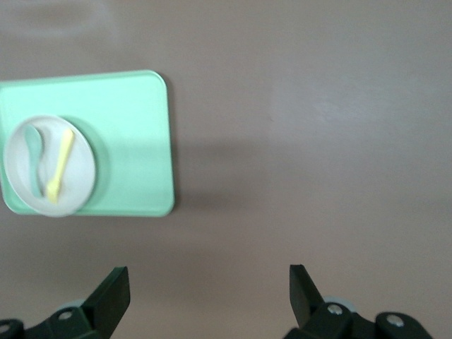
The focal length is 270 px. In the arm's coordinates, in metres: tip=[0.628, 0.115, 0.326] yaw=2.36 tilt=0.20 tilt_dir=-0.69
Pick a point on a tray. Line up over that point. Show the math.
Tray: at (118, 109)
Going straight down, the gripper lands at: (256, 179)
Gap right in the image ~ -0.257 m
Gap up in the image ~ 0.128 m
Image right, in the arm's axes = (cos(yaw), sin(yaw)) = (cos(2.36), sin(2.36)) = (-0.710, 0.704)
Image up, in the arm's axes = (-sin(yaw), cos(yaw)) = (-0.704, -0.710)
Move = gap right * image right + gap up * image up = -0.257 * (-0.710, 0.704) + 0.128 * (-0.704, -0.710) = (0.092, -0.272) m
Target = tip + move = (0.628, 0.115) + (0.092, -0.272) = (0.720, -0.157) m
Length of the move = sqrt(0.092**2 + (-0.272)**2) = 0.287 m
Already lined up (within 0.02 m)? 0.287 >= 0.02, so no
